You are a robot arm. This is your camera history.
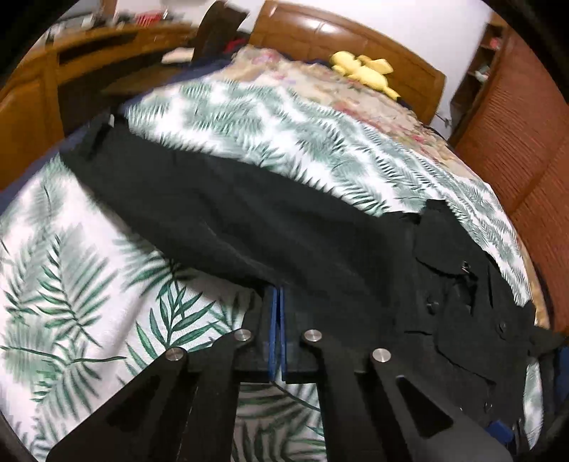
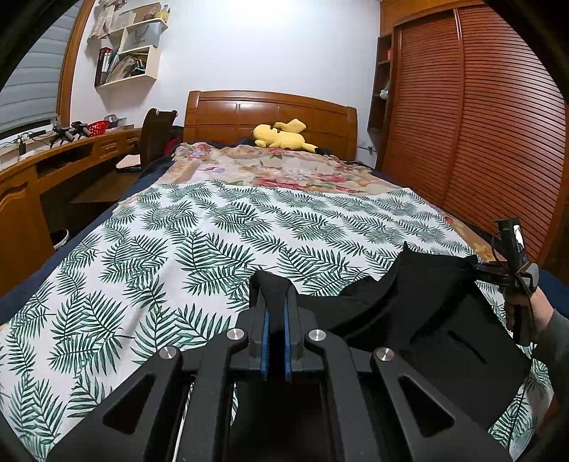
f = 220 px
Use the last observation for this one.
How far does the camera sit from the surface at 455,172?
78.2 cm.

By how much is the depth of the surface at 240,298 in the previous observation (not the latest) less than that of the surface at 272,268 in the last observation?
25.2 cm.

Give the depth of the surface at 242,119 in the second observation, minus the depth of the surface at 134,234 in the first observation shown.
126.3 cm.

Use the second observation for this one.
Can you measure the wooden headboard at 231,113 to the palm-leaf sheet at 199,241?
135.2 cm.

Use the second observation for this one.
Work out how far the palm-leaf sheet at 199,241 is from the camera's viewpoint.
41.7 cm.

